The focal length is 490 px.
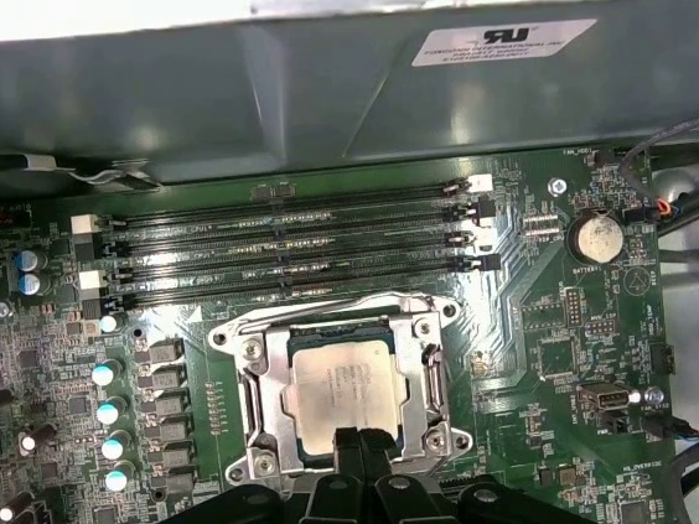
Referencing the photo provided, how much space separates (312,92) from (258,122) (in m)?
0.035

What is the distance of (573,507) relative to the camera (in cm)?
21.5

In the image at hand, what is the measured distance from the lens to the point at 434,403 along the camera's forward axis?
0.657 ft

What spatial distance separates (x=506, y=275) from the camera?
0.209 meters

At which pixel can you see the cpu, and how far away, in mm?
(341,388), 193 mm

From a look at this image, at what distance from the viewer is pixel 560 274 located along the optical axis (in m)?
0.212

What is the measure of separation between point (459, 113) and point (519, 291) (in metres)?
0.096

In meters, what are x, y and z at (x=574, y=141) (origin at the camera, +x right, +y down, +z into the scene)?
(0.094, -0.050, 0.209)

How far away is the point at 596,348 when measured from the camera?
0.214 metres

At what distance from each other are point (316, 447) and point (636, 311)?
148mm

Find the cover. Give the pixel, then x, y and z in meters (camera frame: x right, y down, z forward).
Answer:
[430, 382], at (0.033, 0.049, 0.200)

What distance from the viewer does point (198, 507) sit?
0.329 feet

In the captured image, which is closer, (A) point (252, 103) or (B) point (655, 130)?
(A) point (252, 103)

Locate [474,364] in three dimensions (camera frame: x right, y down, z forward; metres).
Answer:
(0.052, 0.043, 0.208)

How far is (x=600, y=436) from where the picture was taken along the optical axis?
0.216m

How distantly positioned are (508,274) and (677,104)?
83 mm

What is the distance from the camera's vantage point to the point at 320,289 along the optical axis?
19.8 centimetres

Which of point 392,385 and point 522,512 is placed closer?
point 522,512

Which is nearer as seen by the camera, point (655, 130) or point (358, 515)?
point (358, 515)
